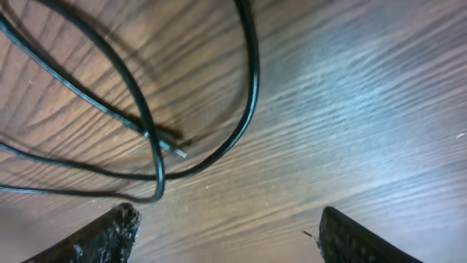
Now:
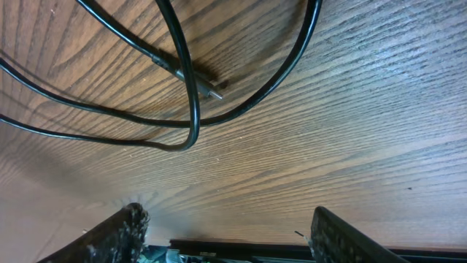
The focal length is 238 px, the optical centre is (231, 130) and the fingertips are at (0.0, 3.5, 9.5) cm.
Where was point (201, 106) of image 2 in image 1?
[167, 162]
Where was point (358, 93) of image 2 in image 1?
[303, 148]
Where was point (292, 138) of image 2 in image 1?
[253, 186]
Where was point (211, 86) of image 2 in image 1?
[175, 145]
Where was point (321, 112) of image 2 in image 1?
[274, 164]
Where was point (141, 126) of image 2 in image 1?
[111, 178]
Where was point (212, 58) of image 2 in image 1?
[177, 121]
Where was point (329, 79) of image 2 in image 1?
[278, 137]
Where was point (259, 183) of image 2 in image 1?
[228, 228]
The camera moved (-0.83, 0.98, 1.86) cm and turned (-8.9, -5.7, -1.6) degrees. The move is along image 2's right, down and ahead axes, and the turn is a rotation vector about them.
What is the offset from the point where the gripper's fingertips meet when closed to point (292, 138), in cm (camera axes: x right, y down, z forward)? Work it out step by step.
Same point in image 1: (253, 186)
Lens distortion: small
Corrected for the turn = (253, 186) rotated by (8.9, 5.7, 1.6) degrees = (275, 149)
Shift in x = 275 - 292 = -17 px
Pixels from centre = 275 - 231 = 44 px
Depth = (focal length * move right - pixels from centre * move ahead) / shift = (238 * (-0.83) - 44 * 1.86) / (-17) = (-197.54 - 81.84) / (-17) = -279.38 / (-17) = 16.4 cm
Right of the camera = (x - centre x) * depth / focal length = (292 - 231) * 16.4 / 238 = 4.2 cm
Down from the camera = (y - centre y) * depth / focal length = (138 - 130) * 16.4 / 238 = 0.6 cm
From the fingertips = (right, down, depth) - fingertips = (4.2, 0.6, 16.4) - (0.0, 3.5, 9.5) = (4.2, -2.9, 6.9) cm
Between the fingers? no
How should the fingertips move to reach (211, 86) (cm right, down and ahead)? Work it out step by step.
Same point in image 1: (175, 145)
Lens distortion: small
Corrected for the turn = (175, 145) rotated by (8.9, 5.7, 1.6) degrees = (200, 107)
Shift in y = 107 - 86 = 21 px
Pixels from centre = 107 - 130 = -23 px
Depth = (focal length * move down - pixels from centre * move ahead) / shift = (238 * 0.98 - (-23) * 1.86) / 21 = (233.24 - (-42.78)) / 21 = 276.02 / 21 = 13.1 cm
Right of the camera = (x - centre x) * depth / focal length = (211 - 231) * 13.1 / 238 = -1.1 cm
Down from the camera = (y - centre y) * depth / focal length = (86 - 130) * 13.1 / 238 = -2.4 cm
From the fingertips = (right, down, depth) - fingertips = (-1.1, -2.4, 13.1) - (0.0, 3.5, 9.5) = (-1.1, -5.9, 3.6) cm
Between the fingers? no
